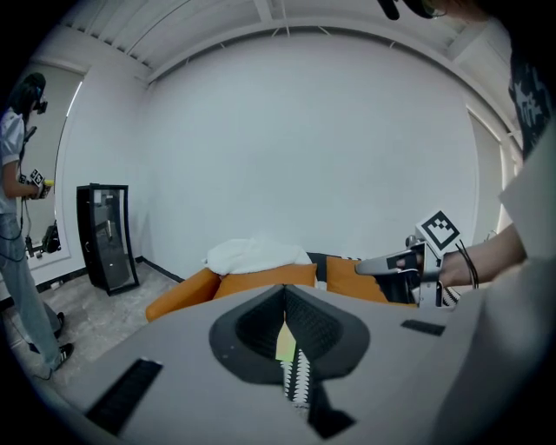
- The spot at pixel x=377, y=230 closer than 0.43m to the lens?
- No
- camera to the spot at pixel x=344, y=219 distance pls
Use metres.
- In this image, the depth of the spot at pixel x=344, y=219 is roughly 0.762m.
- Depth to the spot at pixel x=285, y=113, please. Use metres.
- The depth of the spot at pixel x=285, y=113 is 0.740m.
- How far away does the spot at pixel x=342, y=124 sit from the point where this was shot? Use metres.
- The distance between the lens and the spot at pixel x=342, y=124 is 0.674m.
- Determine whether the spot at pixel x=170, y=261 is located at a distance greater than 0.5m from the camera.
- Yes
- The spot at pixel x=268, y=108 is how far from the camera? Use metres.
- The spot at pixel x=268, y=108 lies at roughly 0.758m from the camera.
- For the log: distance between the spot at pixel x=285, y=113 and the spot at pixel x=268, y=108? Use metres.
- The straight-line distance between the spot at pixel x=285, y=113 and the spot at pixel x=268, y=108 is 0.141m.
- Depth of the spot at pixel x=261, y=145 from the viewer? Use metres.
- The camera is separated from the spot at pixel x=261, y=145 by 0.805m.
